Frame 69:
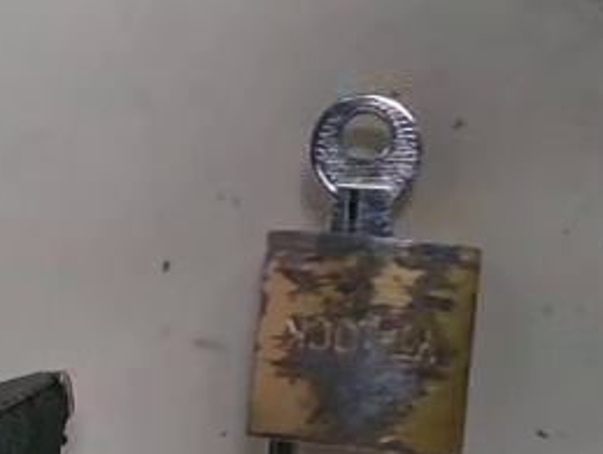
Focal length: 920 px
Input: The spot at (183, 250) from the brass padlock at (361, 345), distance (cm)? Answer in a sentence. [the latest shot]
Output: A string stretched from the spot at (183, 250) to the brass padlock at (361, 345) would measure 2.6 cm.
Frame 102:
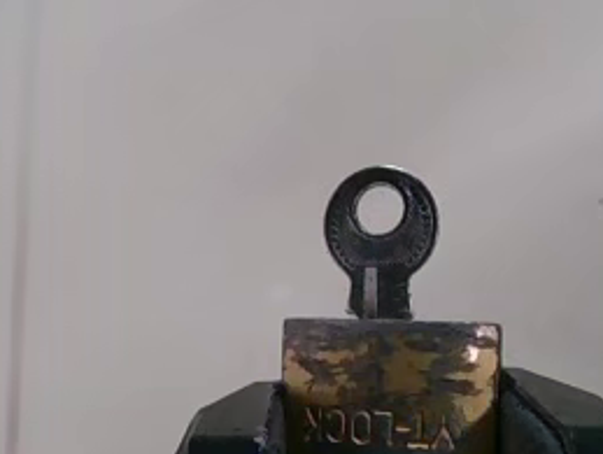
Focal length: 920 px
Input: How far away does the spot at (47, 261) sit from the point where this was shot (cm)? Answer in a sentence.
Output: Looking through the camera, the spot at (47, 261) is about 35.4 cm away.
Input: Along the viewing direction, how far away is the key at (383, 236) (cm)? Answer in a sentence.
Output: By my estimate, the key at (383, 236) is 10.8 cm from the camera.
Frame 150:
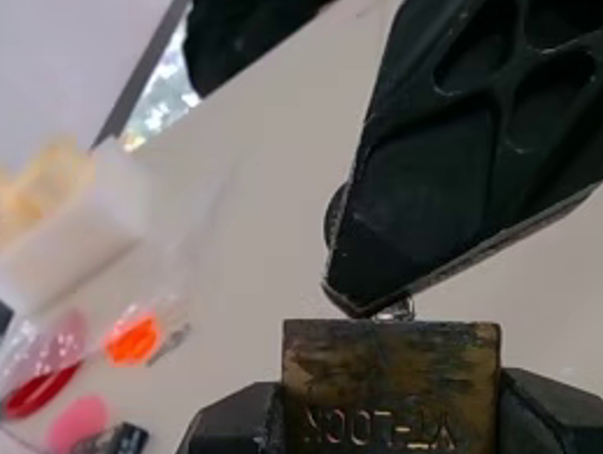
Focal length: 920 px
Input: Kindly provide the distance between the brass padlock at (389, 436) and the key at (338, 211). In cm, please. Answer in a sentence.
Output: Taking depth into account, the brass padlock at (389, 436) and the key at (338, 211) are 2.9 cm apart.
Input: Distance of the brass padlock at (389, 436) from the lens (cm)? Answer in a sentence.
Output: The distance between the lens and the brass padlock at (389, 436) is 9.5 cm.
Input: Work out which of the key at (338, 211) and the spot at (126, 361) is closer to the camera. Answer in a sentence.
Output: When the key at (338, 211) and the spot at (126, 361) are compared by distance to the camera, the closer is the key at (338, 211).
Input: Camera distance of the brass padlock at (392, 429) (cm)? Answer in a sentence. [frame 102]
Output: The estimated depth of the brass padlock at (392, 429) from the camera is 9.4 cm.
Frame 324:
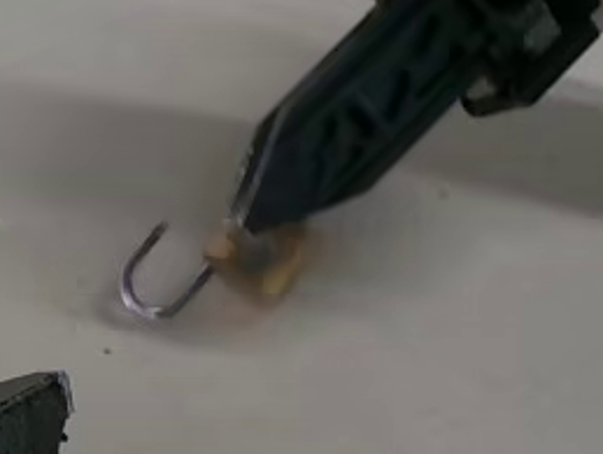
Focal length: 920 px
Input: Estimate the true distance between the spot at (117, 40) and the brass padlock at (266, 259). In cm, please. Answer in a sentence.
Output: The segment joining the spot at (117, 40) and the brass padlock at (266, 259) has a length of 11.0 cm.
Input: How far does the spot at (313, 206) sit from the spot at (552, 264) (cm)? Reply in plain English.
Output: Straight-line distance, the spot at (552, 264) to the spot at (313, 206): 8.0 cm.
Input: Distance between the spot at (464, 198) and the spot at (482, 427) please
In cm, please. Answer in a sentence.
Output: Going straight from the spot at (464, 198) to the spot at (482, 427) covers 8.2 cm.
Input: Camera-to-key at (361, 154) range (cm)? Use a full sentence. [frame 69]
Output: The distance between the camera and the key at (361, 154) comes out to 10.6 cm.
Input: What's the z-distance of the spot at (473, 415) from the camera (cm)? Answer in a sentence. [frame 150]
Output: The picture puts the spot at (473, 415) at a depth of 9.4 cm.
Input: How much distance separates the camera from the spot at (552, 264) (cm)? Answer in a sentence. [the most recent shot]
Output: Relative to the camera, the spot at (552, 264) sits at a depth of 26.1 cm.
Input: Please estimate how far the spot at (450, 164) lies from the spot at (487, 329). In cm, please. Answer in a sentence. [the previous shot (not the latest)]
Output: The estimated distance from the spot at (487, 329) to the spot at (450, 164) is 1.8 cm.
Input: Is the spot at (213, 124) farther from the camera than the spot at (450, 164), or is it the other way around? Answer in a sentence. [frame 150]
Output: For the spot at (213, 124) versus the spot at (450, 164), the deeper object is the spot at (213, 124).
